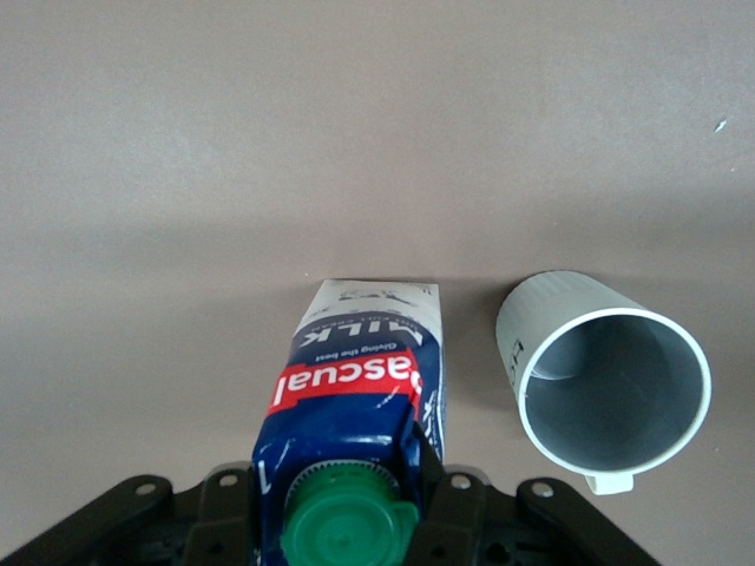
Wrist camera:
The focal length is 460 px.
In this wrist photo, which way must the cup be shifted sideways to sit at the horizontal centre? left
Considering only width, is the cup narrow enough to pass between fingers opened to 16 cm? yes
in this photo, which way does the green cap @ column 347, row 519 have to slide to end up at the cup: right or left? right
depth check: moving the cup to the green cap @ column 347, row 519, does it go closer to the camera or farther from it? closer
